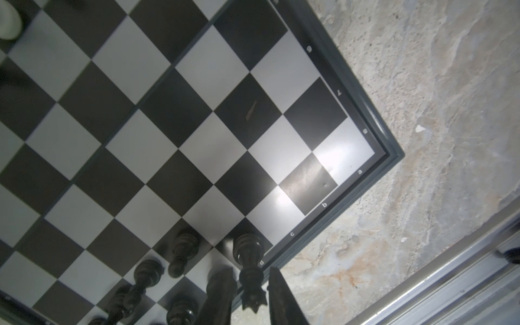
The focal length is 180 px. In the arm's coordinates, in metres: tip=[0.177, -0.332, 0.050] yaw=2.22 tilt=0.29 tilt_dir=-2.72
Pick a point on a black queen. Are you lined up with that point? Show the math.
Black queen: at (248, 249)
Going straight down, the gripper lands at: (249, 278)
Gap right in the picture ≈ 0.000 m
Gap up in the picture ≈ 0.006 m
Picture right, in the arm's axes = (cos(yaw), sin(yaw)) = (cos(2.22), sin(2.22)) = (-0.605, 0.797)
Picture up, in the arm's axes = (-sin(yaw), cos(yaw)) = (-0.797, -0.605)
Move = gap right * picture right + gap up * picture up = 0.000 * (-0.605, 0.797) + 0.006 * (-0.797, -0.605) = (-0.005, -0.004) m
New position = tip + move = (0.177, -0.332) + (-0.005, -0.004) = (0.172, -0.336) m
Distance to move = sqrt((-0.005)^2 + (-0.004)^2) = 0.006 m
Lined up (within 0.02 m)? 0.006 < 0.02, so yes
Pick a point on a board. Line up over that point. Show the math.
Board: at (168, 112)
Going straight down, the gripper lands at: (249, 278)
Gap right in the picture ≈ -0.042 m
Gap up in the picture ≈ 0.080 m
Picture right, in the arm's axes = (cos(yaw), sin(yaw)) = (cos(2.22), sin(2.22)) = (-0.605, 0.797)
Picture up, in the arm's axes = (-sin(yaw), cos(yaw)) = (-0.797, -0.605)
Move = gap right * picture right + gap up * picture up = -0.042 * (-0.605, 0.797) + 0.080 * (-0.797, -0.605) = (-0.038, -0.082) m
New position = tip + move = (0.177, -0.332) + (-0.038, -0.082) = (0.139, -0.414) m
Distance to move = sqrt((-0.038)^2 + (-0.082)^2) = 0.090 m
Lined up before the move (within 0.02 m)? 0.090 >= 0.02, so no
